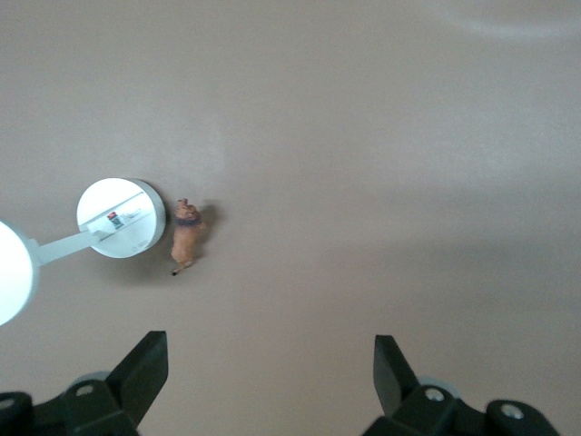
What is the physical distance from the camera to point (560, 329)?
54.5cm

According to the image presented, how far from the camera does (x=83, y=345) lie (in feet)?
1.874

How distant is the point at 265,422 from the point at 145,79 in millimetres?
572

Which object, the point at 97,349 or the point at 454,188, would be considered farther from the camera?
the point at 97,349

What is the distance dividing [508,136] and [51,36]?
0.684 m

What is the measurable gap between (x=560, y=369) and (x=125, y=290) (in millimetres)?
701

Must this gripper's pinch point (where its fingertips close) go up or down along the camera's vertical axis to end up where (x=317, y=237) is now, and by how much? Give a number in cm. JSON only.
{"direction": "up", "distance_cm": 3.8}

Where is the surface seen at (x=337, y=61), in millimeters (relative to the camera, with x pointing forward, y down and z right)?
(503, -230, 63)

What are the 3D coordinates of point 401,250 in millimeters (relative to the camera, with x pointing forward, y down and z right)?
(536, 43, 165)

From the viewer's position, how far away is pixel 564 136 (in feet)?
1.666

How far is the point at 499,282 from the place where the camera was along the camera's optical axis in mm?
538

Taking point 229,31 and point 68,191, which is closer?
point 229,31

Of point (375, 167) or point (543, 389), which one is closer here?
point (375, 167)

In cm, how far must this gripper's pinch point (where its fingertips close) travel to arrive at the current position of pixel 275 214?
37.8

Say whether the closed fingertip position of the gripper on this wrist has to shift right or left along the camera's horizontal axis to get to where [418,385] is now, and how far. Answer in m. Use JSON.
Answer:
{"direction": "right", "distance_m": 0.051}

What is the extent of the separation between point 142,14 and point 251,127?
0.222 meters

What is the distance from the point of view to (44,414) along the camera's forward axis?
10.2 centimetres

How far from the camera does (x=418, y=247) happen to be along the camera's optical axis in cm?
53.5

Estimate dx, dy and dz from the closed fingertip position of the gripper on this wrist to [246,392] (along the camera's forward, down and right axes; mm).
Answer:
(408, 217, -66)

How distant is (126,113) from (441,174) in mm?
477

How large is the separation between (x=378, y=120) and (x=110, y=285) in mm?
486

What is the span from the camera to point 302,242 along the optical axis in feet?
1.768

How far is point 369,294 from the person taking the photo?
54.6 centimetres

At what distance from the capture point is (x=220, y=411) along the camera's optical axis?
578mm

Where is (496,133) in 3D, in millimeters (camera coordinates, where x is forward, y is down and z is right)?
(510, -128, 296)
